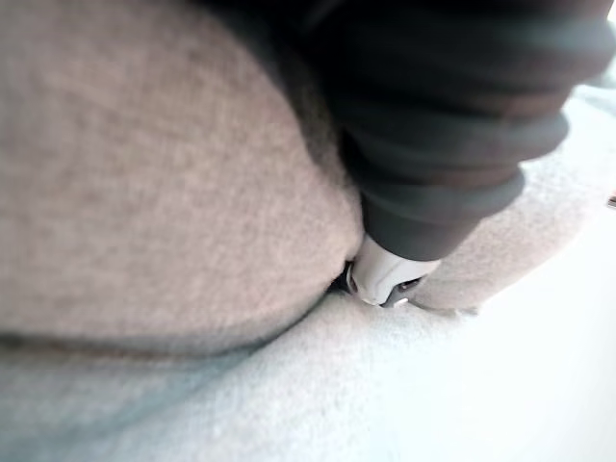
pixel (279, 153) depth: 62 millimeters.
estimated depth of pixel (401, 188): 66 millimeters.
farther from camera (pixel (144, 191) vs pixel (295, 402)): Pixel (295, 402).
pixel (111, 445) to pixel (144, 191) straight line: 55 millimeters.
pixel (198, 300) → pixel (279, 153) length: 39 millimeters.
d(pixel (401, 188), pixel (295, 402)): 61 millimeters.
